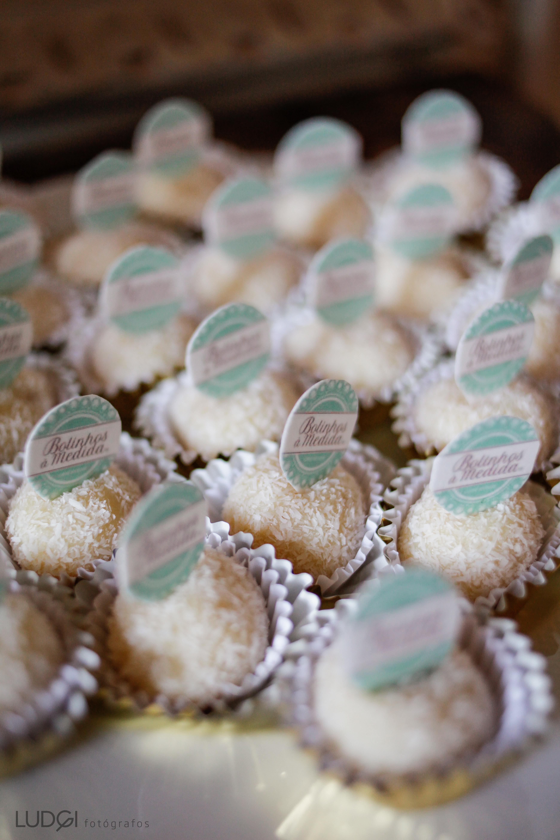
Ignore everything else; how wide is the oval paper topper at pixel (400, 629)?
0.9 inches
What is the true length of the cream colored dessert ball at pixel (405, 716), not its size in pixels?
1.2 inches
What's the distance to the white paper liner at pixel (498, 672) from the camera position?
8.0 inches
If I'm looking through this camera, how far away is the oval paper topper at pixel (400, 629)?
7.4 inches
